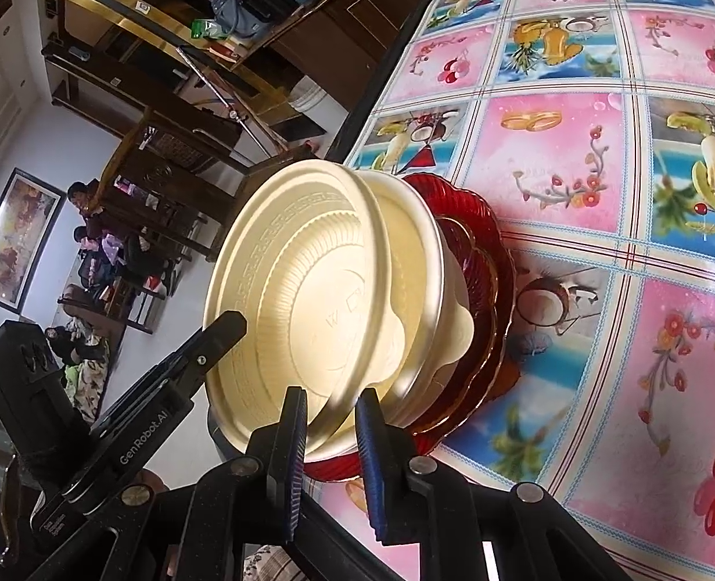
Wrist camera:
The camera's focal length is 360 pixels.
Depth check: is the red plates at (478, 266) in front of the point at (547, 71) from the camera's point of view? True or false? true
